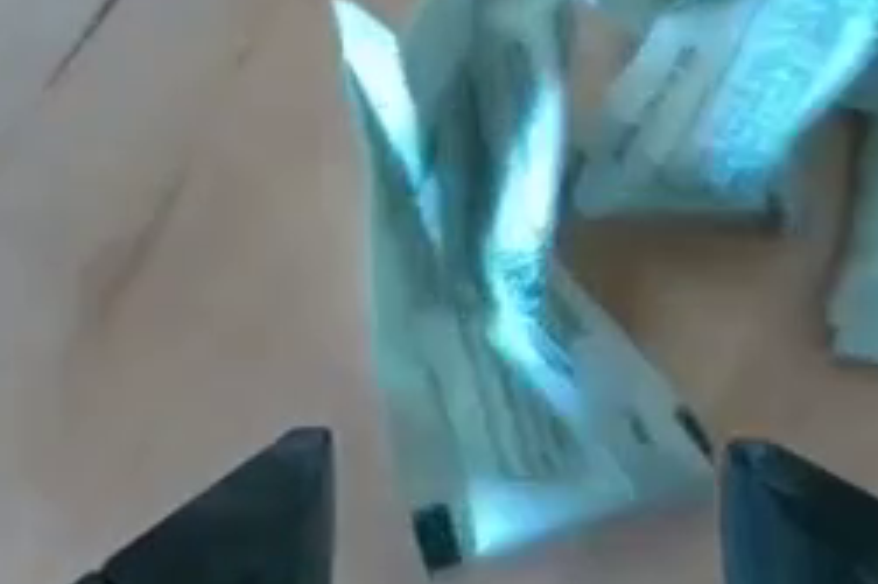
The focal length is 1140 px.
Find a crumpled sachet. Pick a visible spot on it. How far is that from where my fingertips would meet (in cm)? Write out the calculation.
Where the fingertips would meet: pixel (547, 498), depth ~ 11.0 cm
Crumpled sachet: pixel (487, 292), depth ~ 10.6 cm
Forward = object depth - fingertip depth = 10.6 - 11.0 = -0.4 cm
Right of the fingertips ~ -0.6 cm
Down from the fingertips ~ -2.0 cm
Total distance = sqrt(forward**2 + right**2 + down**2) = sqrt((-0.4)**2 + (-0.6)**2 + (-2.0)**2) = 2.1 cm
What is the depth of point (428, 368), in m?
0.111
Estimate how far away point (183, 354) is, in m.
0.113
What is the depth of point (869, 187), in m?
0.114
